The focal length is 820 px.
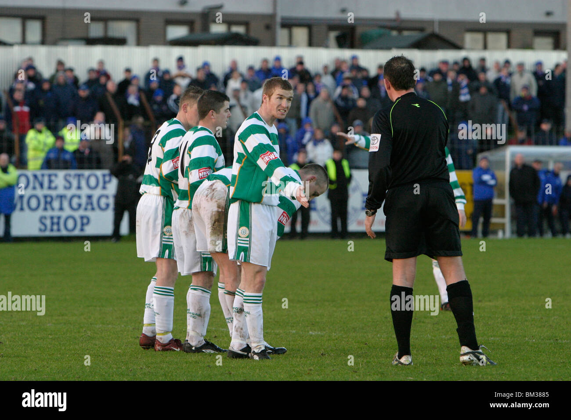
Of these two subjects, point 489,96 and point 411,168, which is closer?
point 411,168

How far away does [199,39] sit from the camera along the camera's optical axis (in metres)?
30.1

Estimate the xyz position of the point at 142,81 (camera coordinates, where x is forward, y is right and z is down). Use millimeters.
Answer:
(26641, -4609, -4140)

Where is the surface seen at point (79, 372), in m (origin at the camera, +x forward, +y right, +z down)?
(6.23, -1.56, 1.23)

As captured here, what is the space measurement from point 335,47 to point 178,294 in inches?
1139

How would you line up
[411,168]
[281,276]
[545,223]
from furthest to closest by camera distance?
[545,223] → [281,276] → [411,168]

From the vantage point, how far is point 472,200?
2364cm

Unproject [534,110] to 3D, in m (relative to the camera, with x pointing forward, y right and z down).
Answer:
(25.81, 7.80, -3.10)

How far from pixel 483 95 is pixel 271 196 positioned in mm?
19026

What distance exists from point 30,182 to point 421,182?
54.5 feet

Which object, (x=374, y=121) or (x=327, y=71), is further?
(x=327, y=71)

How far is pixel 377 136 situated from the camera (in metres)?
6.39

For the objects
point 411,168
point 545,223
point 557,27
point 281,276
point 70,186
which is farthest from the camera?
point 557,27

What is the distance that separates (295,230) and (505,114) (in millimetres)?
7977

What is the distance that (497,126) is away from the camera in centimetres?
2461

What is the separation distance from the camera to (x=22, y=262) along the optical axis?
15.7 meters

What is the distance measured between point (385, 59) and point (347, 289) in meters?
19.0

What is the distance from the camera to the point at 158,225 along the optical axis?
751cm

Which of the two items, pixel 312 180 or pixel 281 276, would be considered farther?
pixel 281 276

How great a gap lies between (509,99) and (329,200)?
7.69 m

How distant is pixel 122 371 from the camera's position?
6293 millimetres

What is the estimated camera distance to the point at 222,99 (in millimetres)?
7352
